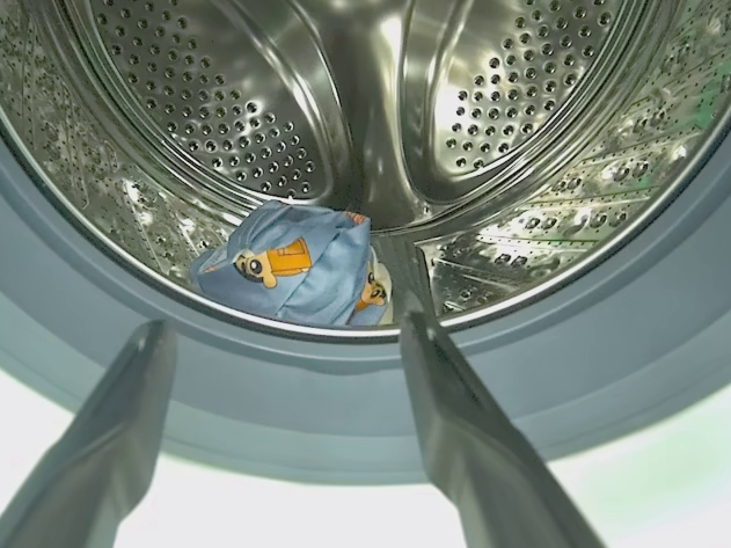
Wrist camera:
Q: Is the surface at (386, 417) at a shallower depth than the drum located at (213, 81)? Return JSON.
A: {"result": true}
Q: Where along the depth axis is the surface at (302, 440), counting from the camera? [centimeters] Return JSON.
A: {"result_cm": 20.6}
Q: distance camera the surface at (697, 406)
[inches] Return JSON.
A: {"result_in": 7.9}
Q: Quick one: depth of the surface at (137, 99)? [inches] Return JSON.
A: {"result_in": 18.2}
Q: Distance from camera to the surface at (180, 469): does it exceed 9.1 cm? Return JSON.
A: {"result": true}
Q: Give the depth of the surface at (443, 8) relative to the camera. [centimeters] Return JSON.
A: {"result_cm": 43.6}
